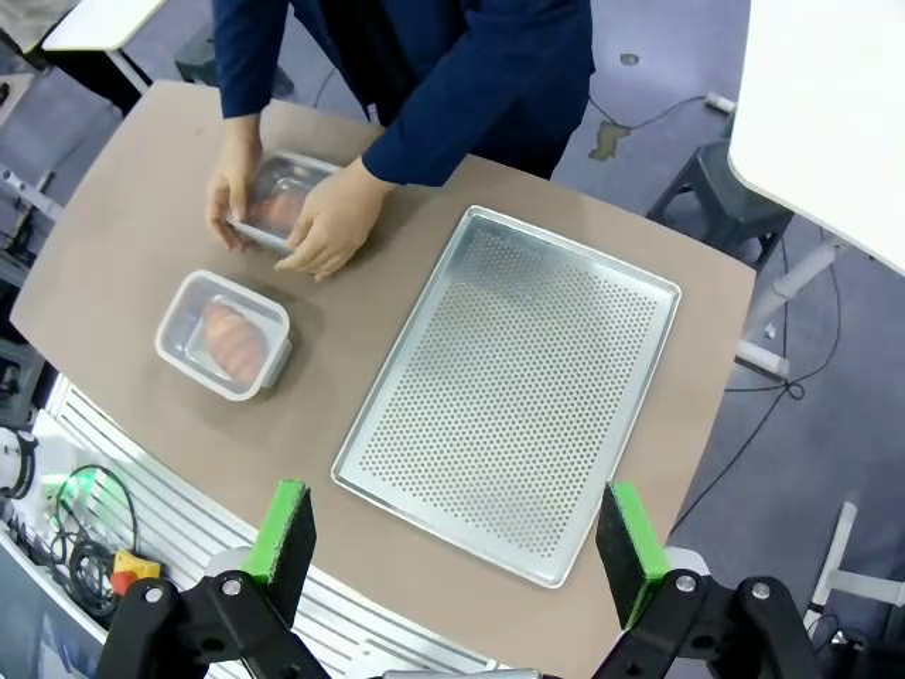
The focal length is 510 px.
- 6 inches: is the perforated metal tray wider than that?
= yes
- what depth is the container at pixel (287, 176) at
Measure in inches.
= 28.5
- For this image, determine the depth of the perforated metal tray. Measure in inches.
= 23.8
